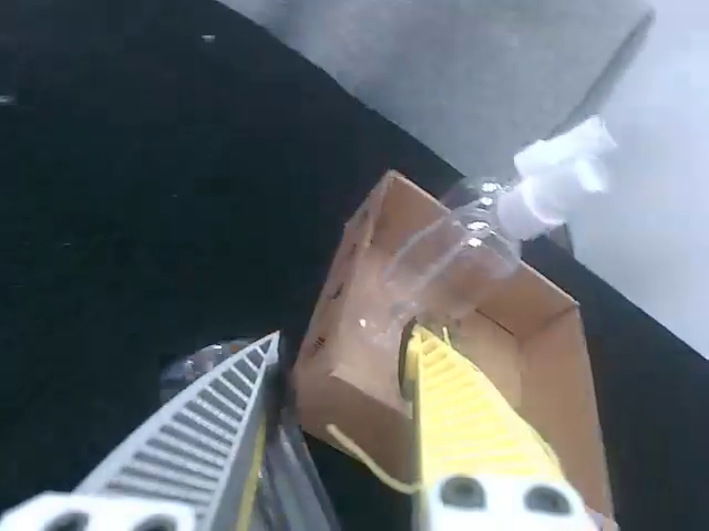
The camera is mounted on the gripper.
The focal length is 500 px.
Input: From the spot at pixel (x=563, y=467), how far is the spot at pixel (x=96, y=107) (centimeters)? Tell me briefly.
Output: Looks like 32.5 cm.
Input: Figure out whether the spot at pixel (x=490, y=407) or the spot at pixel (x=614, y=462) is nearer the camera. Answer in a sentence.
Output: The spot at pixel (x=490, y=407) is the nearer one.
Input: What is the distance between the camera and the spot at pixel (x=65, y=448) (centimeters)? Tell me briefly.
Output: 18.1 cm.
Input: Work out which of the spot at pixel (x=557, y=272) and the spot at pixel (x=96, y=107) is closer to the camera. Tell me briefly.
Output: The spot at pixel (x=96, y=107), by the look of it.
Input: Is the spot at pixel (x=563, y=467) or is the spot at pixel (x=60, y=483) the farther one from the camera? Tell me briefly.
Output: Looks like the spot at pixel (x=563, y=467).
Input: Between the spot at pixel (x=557, y=272) and the spot at pixel (x=490, y=407), what's the distance (centimeters)? Answer in a sentence.
Output: The distance is about 40.4 cm.
